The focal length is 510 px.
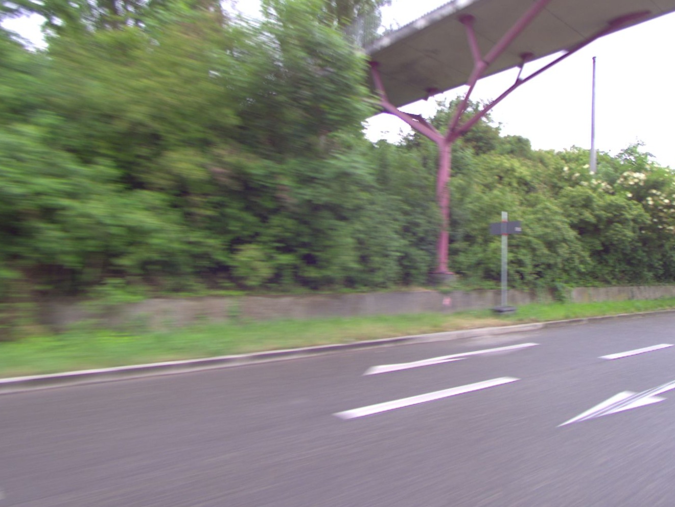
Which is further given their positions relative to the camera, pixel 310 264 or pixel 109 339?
pixel 310 264

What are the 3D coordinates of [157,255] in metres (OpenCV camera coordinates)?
(-3.74, 0.04, 10.83)

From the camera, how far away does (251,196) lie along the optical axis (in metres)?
11.4

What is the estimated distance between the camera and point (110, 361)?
7.36 meters

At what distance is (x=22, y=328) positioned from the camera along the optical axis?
823 centimetres

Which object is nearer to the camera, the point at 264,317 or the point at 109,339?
the point at 109,339

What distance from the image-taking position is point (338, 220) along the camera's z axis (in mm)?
12525

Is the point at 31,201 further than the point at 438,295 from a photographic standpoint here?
No

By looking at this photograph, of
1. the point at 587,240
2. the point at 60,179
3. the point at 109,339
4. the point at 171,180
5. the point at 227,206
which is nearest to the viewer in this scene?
the point at 109,339

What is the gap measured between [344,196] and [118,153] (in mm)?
5075

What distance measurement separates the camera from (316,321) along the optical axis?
35.5 feet

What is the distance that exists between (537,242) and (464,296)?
3.99m

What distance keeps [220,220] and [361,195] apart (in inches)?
140

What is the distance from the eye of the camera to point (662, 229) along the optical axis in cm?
2068

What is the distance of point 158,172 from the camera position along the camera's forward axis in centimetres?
1031

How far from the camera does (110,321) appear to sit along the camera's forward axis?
929 cm

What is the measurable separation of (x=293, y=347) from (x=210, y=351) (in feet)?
4.77

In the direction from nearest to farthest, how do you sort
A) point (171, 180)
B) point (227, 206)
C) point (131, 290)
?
point (131, 290) → point (171, 180) → point (227, 206)

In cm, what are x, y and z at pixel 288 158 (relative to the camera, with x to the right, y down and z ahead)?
(-108, -204, 1152)

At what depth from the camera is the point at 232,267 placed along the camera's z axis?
41.2ft

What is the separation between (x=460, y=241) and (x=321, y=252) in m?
5.78

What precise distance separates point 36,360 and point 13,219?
3.41 meters

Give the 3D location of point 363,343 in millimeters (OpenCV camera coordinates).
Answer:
(503, 1655, 9656)
